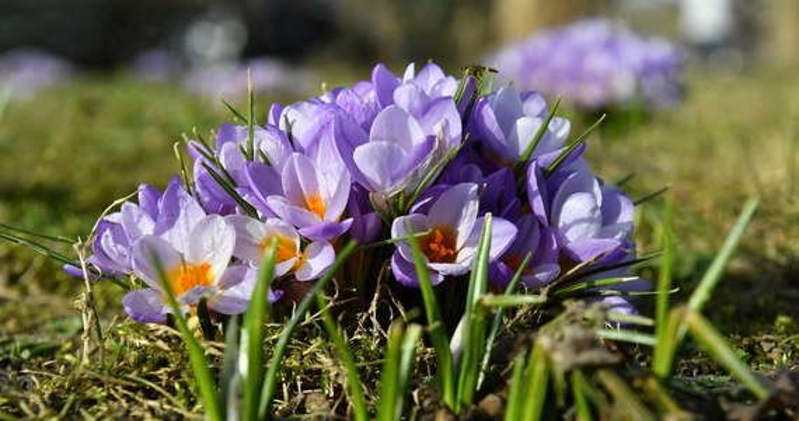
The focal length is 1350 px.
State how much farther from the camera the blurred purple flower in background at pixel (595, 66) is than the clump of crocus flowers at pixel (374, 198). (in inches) 32.4
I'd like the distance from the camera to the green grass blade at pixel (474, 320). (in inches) 19.0
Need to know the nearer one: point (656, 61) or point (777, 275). point (777, 275)
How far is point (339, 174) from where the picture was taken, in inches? 20.6
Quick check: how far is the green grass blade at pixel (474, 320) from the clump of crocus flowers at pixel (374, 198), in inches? 2.9
